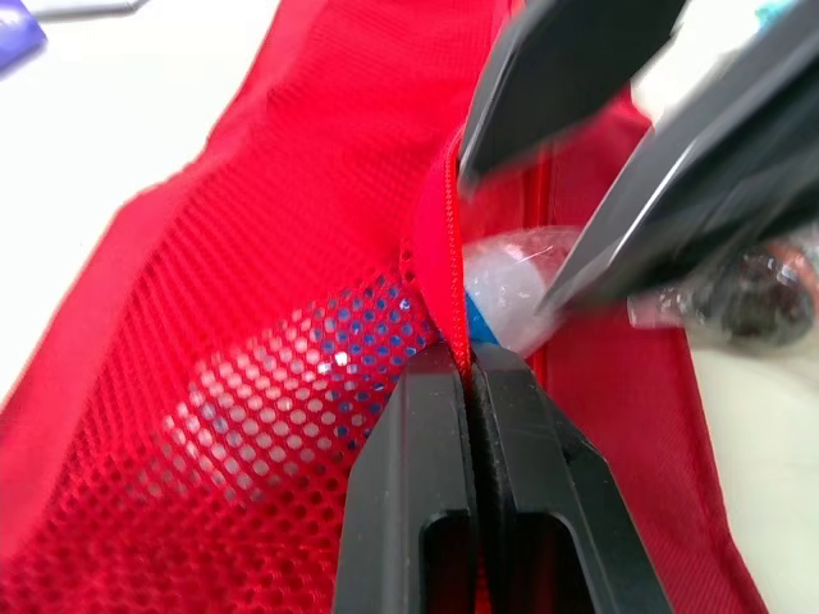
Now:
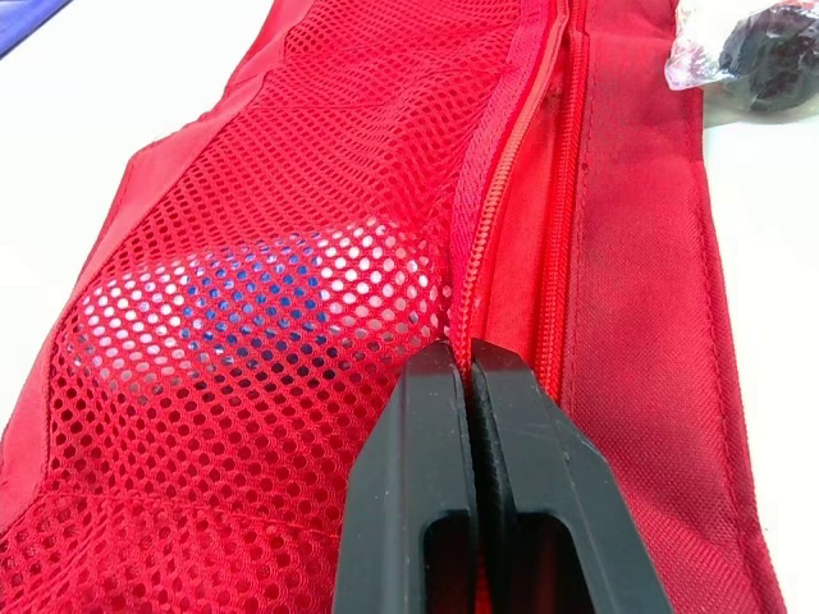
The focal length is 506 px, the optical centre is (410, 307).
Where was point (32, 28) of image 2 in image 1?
out of view
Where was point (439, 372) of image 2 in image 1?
on the gripper
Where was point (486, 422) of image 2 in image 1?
on the gripper
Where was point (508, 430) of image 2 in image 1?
on the gripper
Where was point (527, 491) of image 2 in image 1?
on the gripper
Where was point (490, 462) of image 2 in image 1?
on the gripper
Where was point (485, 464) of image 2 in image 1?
on the gripper
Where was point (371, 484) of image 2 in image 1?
on the gripper
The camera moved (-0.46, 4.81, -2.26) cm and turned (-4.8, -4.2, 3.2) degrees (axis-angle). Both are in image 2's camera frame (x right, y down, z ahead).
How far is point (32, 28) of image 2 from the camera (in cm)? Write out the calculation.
Match in image 1: out of view, so can't triangulate
Depth ≈ 33.7 cm
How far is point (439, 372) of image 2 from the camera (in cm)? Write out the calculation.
Match in image 1: it moves with the camera, so can't triangulate
Depth ≈ 7.8 cm
